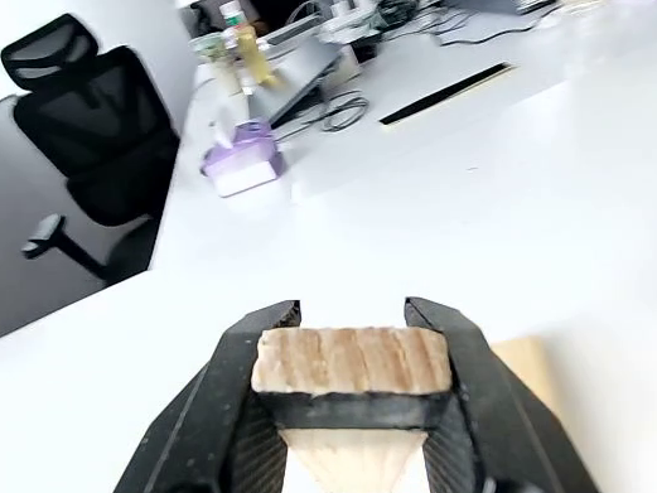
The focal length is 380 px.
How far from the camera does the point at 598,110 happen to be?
42.4cm

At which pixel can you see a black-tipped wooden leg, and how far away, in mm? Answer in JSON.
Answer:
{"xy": [353, 375], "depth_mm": 61}

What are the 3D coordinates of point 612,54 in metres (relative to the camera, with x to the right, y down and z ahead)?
(0.373, -0.251, 0.516)

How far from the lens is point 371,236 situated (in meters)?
0.39

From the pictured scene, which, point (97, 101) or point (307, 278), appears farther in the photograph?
point (97, 101)

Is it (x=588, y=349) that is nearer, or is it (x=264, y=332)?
(x=264, y=332)

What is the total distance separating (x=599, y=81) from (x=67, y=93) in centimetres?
156.4

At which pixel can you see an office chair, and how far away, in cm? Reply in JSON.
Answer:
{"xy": [116, 122], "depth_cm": 148.9}

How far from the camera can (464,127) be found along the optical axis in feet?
1.65

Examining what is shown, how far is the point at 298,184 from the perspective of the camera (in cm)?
55.5

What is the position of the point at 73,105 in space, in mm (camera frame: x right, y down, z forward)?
(-879, -482, 1417)

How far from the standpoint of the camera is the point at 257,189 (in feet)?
1.95

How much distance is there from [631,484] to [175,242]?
0.54 m

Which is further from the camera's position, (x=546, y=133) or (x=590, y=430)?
(x=546, y=133)

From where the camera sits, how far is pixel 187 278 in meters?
0.46

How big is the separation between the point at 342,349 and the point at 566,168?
15.23 inches

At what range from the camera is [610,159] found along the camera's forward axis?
1.157 ft

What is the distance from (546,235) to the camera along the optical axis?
30.8 centimetres

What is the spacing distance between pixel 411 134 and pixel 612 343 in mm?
395
